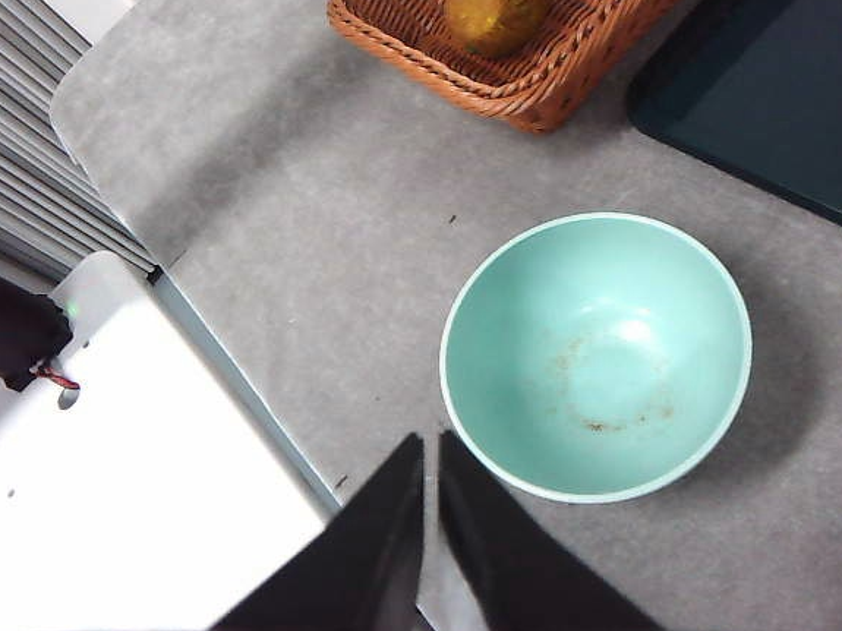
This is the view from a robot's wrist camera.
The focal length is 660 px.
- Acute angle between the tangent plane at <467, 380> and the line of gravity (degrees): 16 deg
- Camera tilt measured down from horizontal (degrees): 55 deg
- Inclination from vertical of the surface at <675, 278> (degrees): 21 deg
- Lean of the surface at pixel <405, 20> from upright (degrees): 33 deg
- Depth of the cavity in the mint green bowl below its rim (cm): 5.3 centimeters
